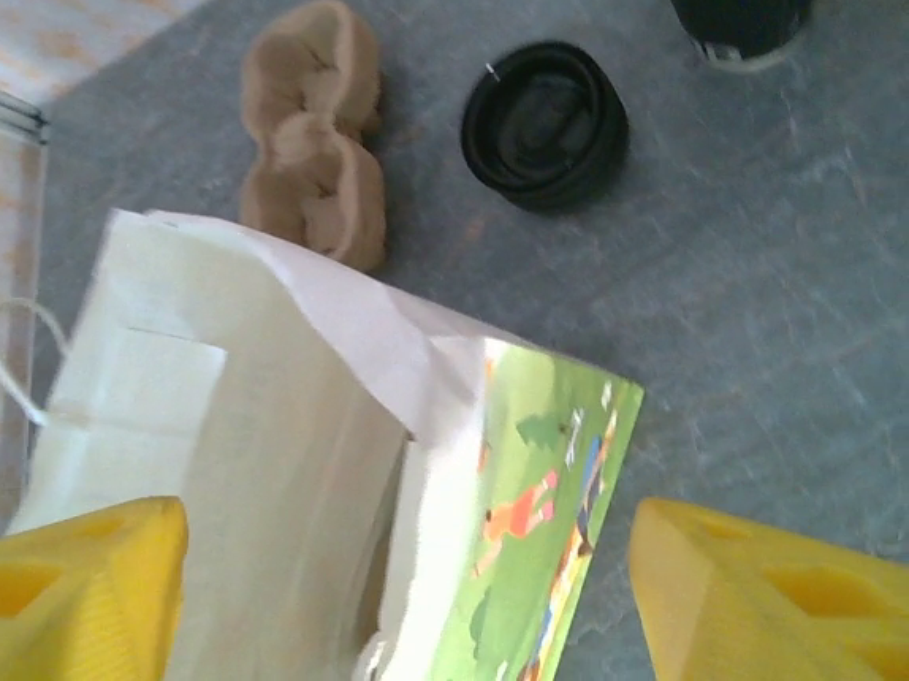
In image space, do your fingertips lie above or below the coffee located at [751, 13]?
below

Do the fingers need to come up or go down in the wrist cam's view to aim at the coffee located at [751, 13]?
up

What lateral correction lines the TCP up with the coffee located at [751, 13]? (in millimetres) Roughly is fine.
166mm right

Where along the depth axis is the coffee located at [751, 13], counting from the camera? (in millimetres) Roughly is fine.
299mm

